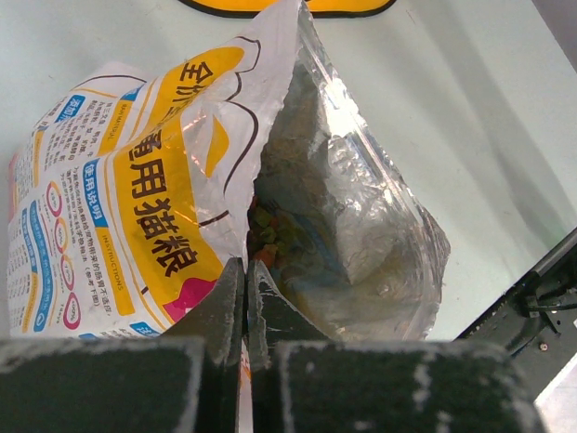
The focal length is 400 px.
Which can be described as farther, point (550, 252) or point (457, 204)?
point (550, 252)

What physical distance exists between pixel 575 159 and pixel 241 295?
722 millimetres

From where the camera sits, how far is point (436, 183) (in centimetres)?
54.9

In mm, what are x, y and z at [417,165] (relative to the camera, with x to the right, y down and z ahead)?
(169, -67, 544)

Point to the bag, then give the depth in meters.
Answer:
[137, 182], 0.179 meters

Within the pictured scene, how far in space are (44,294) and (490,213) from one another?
0.548 meters

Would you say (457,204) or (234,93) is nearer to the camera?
(234,93)

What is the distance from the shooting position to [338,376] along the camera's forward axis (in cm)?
3.3

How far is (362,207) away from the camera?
227 mm

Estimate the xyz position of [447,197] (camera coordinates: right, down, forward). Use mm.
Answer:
(210, -25, 552)

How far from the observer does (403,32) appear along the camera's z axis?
58.0 centimetres

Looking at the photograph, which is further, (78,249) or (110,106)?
(110,106)

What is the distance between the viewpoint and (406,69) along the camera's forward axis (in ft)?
1.867

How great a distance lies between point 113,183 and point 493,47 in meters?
0.648

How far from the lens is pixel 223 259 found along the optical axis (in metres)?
0.149

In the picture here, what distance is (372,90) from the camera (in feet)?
1.774

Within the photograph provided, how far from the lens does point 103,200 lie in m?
0.193

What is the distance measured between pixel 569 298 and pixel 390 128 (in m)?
0.341
